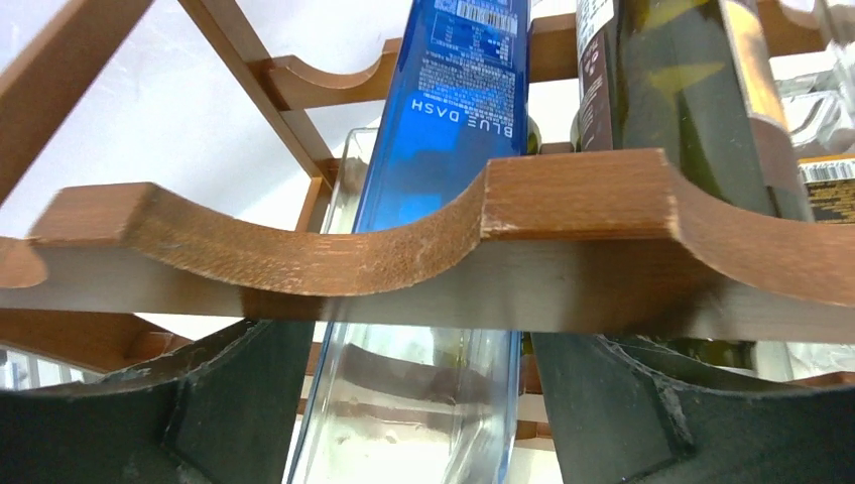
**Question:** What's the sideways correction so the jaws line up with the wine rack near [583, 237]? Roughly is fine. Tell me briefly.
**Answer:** Roughly 2 centimetres right.

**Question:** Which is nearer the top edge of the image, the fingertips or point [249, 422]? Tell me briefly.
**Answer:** The fingertips are nearer the top of the image than point [249, 422].

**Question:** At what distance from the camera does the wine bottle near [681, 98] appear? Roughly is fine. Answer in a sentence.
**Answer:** The wine bottle near [681, 98] sits about 15 centimetres away.

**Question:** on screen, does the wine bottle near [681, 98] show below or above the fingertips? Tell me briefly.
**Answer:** In the frame, the wine bottle near [681, 98] is above the fingertips.

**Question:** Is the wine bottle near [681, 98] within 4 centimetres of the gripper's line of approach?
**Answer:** Nope.

